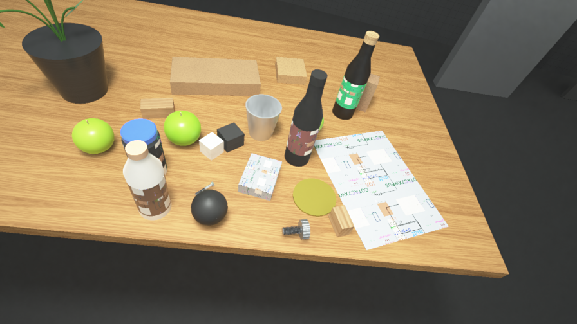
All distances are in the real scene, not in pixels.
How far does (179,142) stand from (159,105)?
0.417 feet

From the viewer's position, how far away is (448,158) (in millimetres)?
813

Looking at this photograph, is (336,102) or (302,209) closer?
(302,209)

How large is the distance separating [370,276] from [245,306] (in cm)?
54.6

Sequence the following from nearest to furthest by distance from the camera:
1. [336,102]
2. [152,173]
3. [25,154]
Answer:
1. [152,173]
2. [25,154]
3. [336,102]

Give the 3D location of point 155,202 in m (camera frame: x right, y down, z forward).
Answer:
(-0.231, 0.071, 0.538)

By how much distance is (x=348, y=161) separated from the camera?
0.75 m

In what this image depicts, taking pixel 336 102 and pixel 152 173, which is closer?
pixel 152 173

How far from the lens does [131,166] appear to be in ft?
1.56

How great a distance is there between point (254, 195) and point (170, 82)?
0.37m

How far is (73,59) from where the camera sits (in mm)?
632

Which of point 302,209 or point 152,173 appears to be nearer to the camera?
point 152,173

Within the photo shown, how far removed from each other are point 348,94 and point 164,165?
18.40 inches

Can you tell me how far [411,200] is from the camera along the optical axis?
27.70 inches

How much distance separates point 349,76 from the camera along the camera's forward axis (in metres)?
0.75

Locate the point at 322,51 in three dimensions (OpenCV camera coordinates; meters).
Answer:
(0.117, -0.377, 1.056)

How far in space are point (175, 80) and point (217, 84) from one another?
0.10 m

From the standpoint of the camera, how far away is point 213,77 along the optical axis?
2.651ft

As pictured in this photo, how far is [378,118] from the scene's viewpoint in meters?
0.87

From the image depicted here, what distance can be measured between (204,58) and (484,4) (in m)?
1.97

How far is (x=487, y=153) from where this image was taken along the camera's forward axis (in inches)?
78.53

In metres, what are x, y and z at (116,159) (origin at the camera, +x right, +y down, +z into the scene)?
(-0.361, -0.005, 0.648)

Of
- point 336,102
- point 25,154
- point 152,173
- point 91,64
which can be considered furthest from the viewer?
point 336,102
